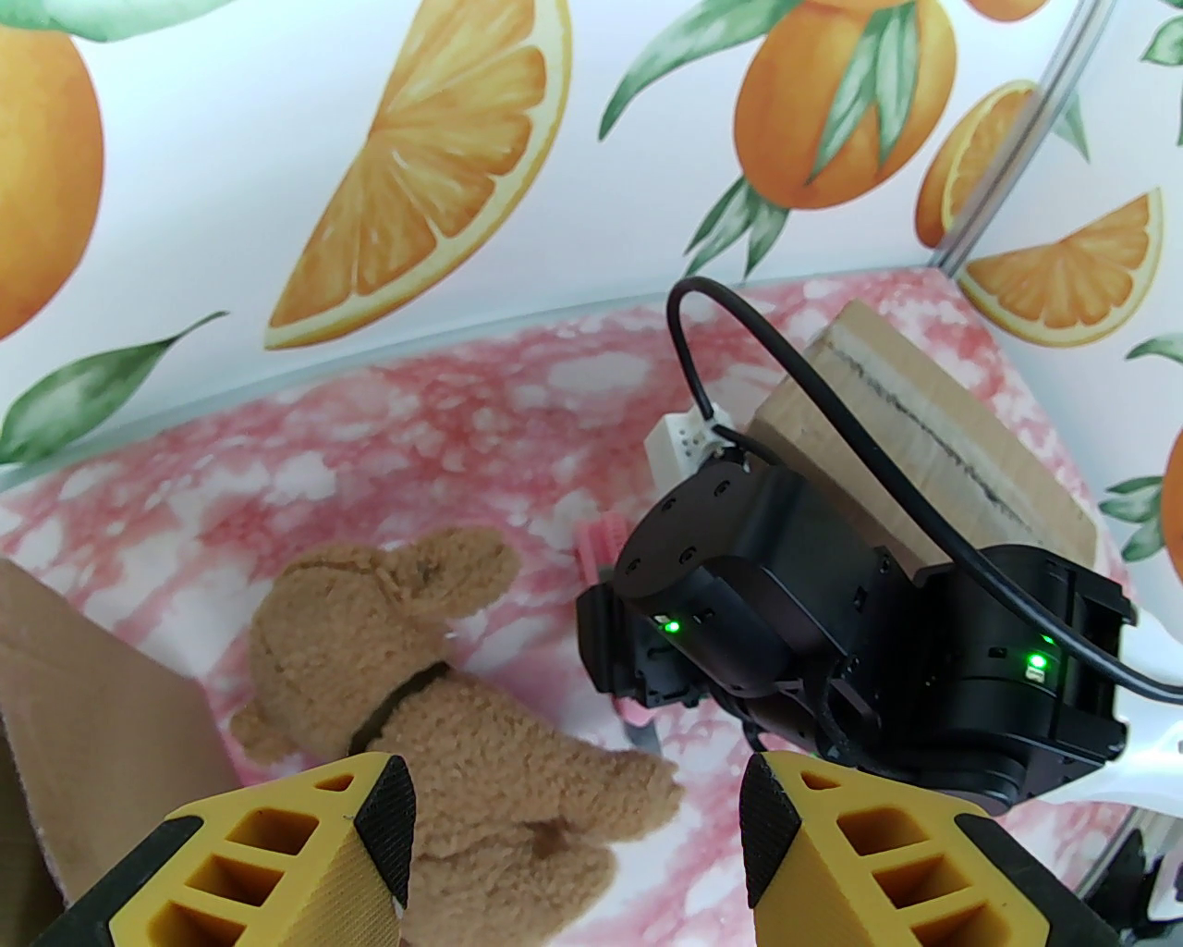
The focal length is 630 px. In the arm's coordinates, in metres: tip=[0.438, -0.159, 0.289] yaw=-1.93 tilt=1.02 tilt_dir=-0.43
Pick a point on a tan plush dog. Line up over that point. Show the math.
Tan plush dog: pixel (523, 804)
Where the gripper would land: (500, 794)
Error right in the picture ≈ 0.010 m
Error up in the picture ≈ -0.005 m
Picture right, in the arm's axes = (cos(yaw), sin(yaw)) = (cos(-1.93), sin(-1.93)) = (-0.352, -0.936)
Picture up, in the arm's axes = (-sin(yaw), cos(yaw)) = (0.936, -0.352)
Move = error right × picture right + error up × picture up = 0.010 × (-0.352, -0.936) + (-0.005) × (0.936, -0.352) = (-0.008, -0.008) m
Goal = tip + move = (0.438, -0.159) + (-0.008, -0.008) = (0.430, -0.167) m
Distance to move = √((-0.008)² + (-0.008)²) = 0.011 m
Lined up to begin with (within 0.02 m)? 0.011 < 0.02, so yes
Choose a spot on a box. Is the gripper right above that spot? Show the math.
Box: pixel (113, 741)
Where the gripper would land: (500, 794)
Error right in the picture ≈ -0.161 m
Error up in the picture ≈ -0.004 m
Picture right, in the arm's axes = (cos(yaw), sin(yaw)) = (cos(-1.93), sin(-1.93)) = (-0.352, -0.936)
Picture up, in the arm's axes = (-sin(yaw), cos(yaw)) = (0.936, -0.352)
Move = error right × picture right + error up × picture up = -0.161 × (-0.352, -0.936) + (-0.004) × (0.936, -0.352) = (0.053, 0.152) m
Goal = tip + move = (0.438, -0.159) + (0.053, 0.152) = (0.491, -0.007) m
Distance to move = √(0.053² + 0.152²) = 0.161 m
Lined up (within 0.02 m)? 0.161 ≥ 0.02, so no
